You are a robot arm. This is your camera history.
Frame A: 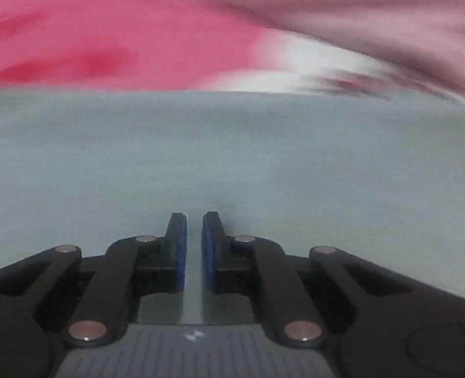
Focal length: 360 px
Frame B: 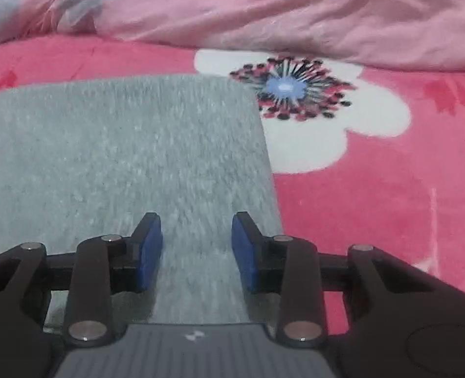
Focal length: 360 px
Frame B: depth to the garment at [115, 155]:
20.7 cm
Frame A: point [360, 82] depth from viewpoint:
24.4 cm
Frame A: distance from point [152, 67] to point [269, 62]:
8.4 cm
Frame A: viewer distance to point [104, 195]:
15.6 cm
